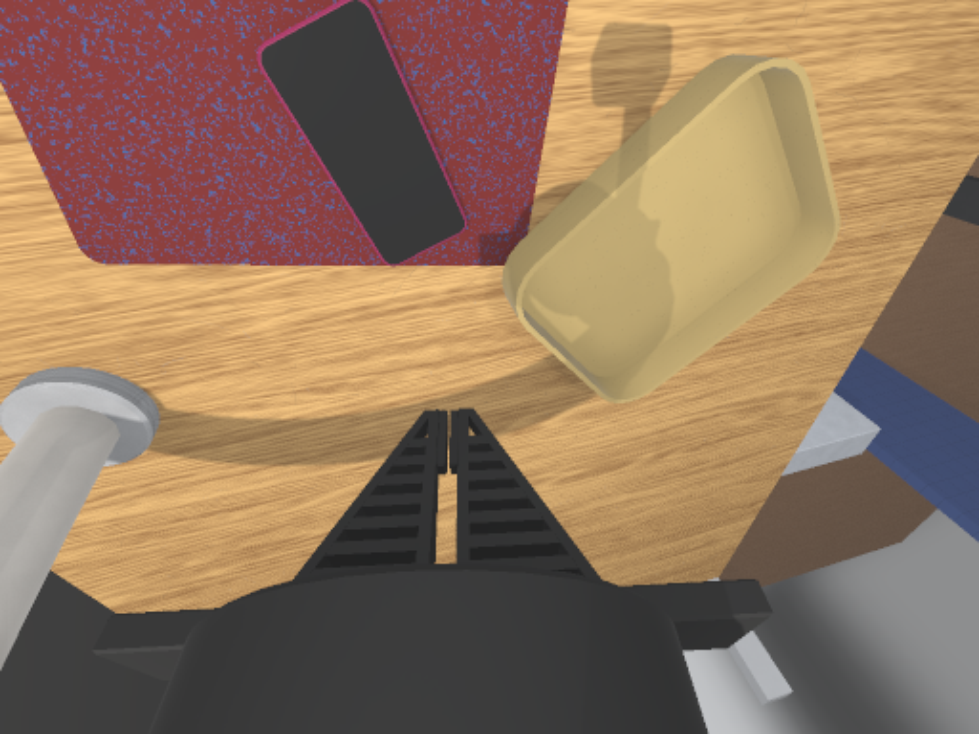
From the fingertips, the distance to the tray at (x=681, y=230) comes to 13.1 inches.
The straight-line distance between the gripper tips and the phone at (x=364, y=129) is 8.8 inches.
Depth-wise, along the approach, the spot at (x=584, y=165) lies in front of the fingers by 9.9 inches.
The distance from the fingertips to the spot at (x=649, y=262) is 12.7 inches.
